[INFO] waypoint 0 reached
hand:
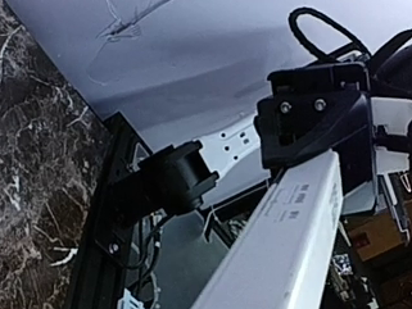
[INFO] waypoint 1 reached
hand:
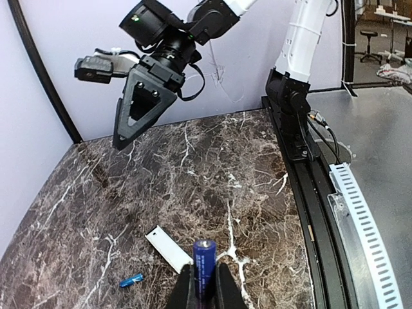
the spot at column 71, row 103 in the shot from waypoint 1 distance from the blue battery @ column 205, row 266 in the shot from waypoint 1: 85.8cm
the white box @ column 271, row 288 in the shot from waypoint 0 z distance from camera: 10.5cm
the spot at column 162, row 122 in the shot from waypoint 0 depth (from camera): 81.4cm
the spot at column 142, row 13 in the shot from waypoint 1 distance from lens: 26.5cm
